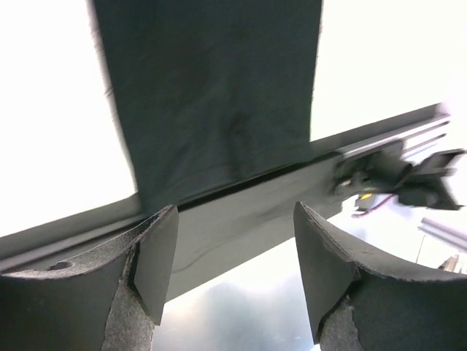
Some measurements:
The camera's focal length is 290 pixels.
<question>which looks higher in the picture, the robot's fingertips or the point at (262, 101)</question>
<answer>the point at (262, 101)</answer>
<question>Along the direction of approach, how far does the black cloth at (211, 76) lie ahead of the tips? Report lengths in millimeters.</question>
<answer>171 millimeters</answer>
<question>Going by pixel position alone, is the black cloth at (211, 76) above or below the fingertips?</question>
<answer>above</answer>
